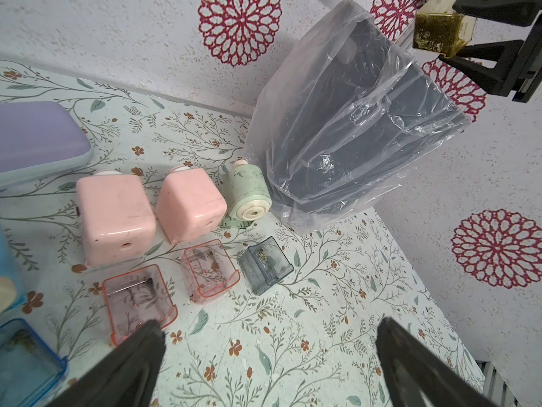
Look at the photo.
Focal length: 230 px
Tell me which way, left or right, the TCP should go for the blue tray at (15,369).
I'd say left.
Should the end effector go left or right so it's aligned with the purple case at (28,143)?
Left, that's it.
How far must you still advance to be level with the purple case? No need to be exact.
Roughly 6 inches.
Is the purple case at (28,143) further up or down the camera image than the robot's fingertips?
In the camera image, the purple case at (28,143) appears further up.
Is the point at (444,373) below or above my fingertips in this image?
In the image, the point at (444,373) is below the fingertips.
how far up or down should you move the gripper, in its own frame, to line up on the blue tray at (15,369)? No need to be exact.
4 inches down relative to the gripper axis.
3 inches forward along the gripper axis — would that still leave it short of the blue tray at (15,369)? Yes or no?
No
